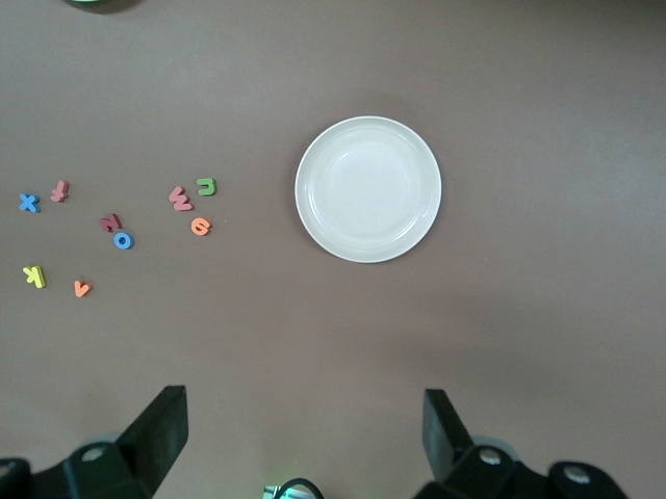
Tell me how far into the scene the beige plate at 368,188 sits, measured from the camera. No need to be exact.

The depth of the beige plate at 368,188 is 57 centimetres.

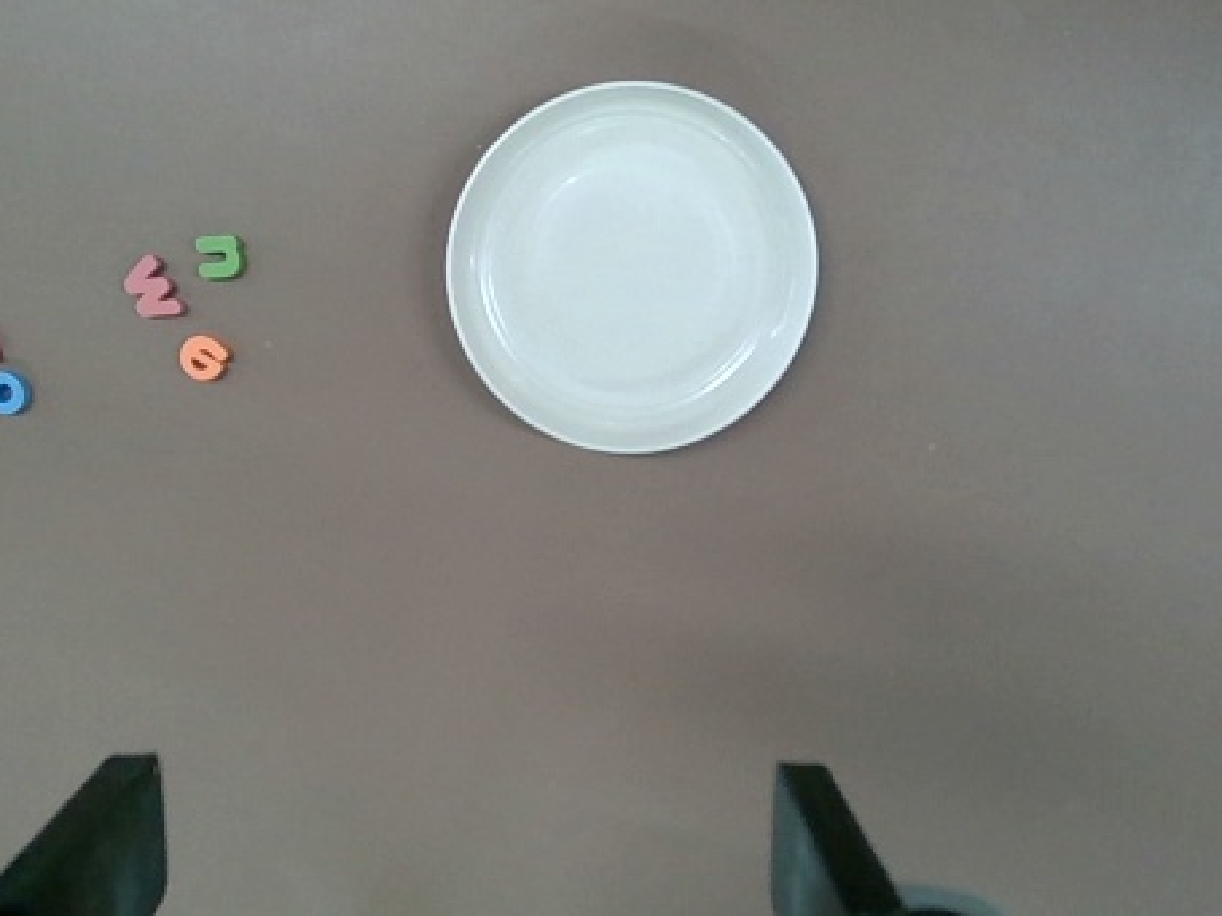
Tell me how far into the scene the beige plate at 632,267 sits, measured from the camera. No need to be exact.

The depth of the beige plate at 632,267 is 58 centimetres.

